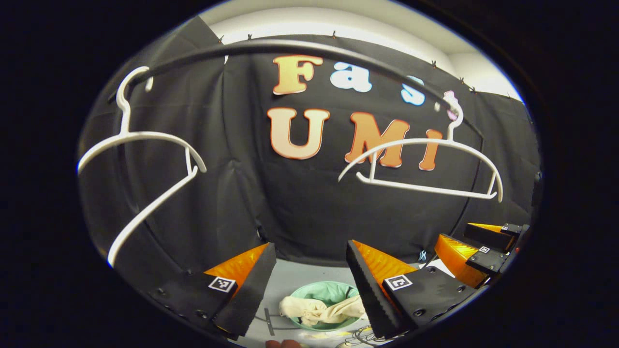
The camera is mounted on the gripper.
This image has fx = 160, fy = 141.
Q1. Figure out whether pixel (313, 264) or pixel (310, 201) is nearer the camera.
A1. That's pixel (310, 201).

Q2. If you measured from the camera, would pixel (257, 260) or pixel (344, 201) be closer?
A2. It looks like pixel (257, 260) is nearer.

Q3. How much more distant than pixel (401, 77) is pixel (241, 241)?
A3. Pixel (241, 241) is farther by 271 mm.

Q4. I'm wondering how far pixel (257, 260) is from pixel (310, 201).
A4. My estimate is 854 mm.

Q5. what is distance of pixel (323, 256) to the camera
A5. It's roughly 1150 mm from the lens.

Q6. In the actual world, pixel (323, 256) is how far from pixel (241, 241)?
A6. Roughly 694 mm.

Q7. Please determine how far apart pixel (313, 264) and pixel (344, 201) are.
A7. That's roughly 751 mm.

